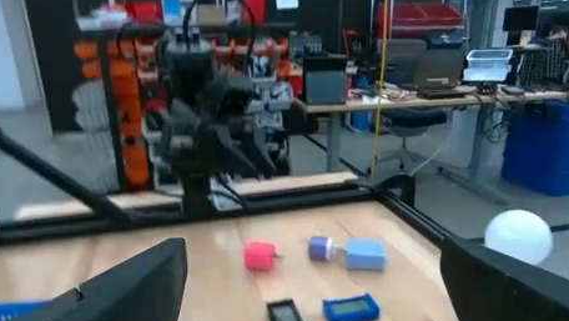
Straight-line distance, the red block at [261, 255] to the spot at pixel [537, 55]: 18.1 feet.
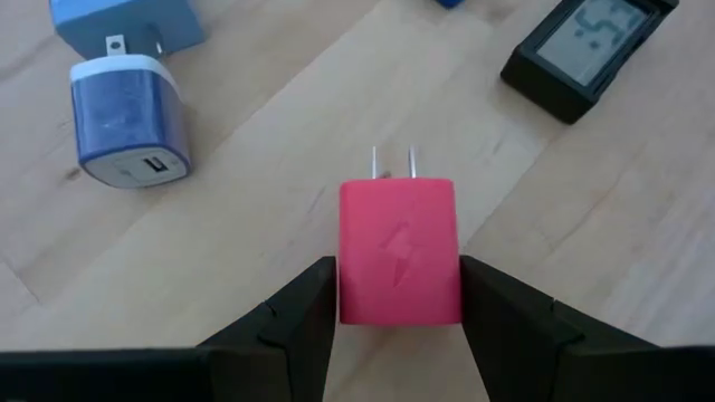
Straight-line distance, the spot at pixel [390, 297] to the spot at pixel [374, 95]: 0.3 feet.
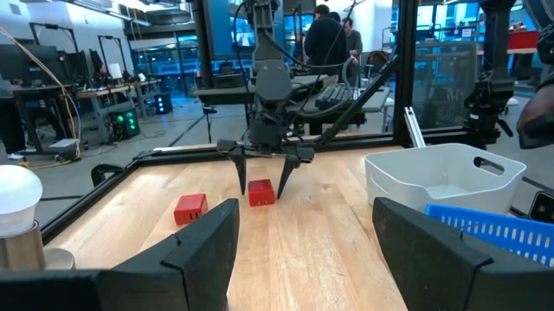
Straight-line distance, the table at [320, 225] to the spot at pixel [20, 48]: 15.5 feet.
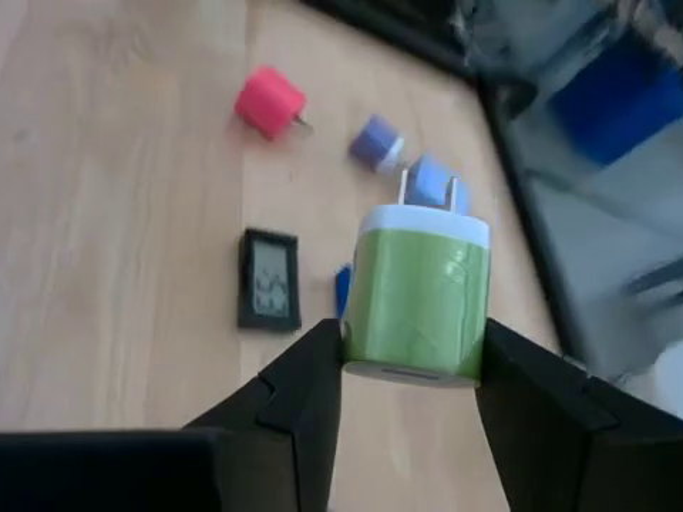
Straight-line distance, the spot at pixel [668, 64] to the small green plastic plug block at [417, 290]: 10.4 feet.
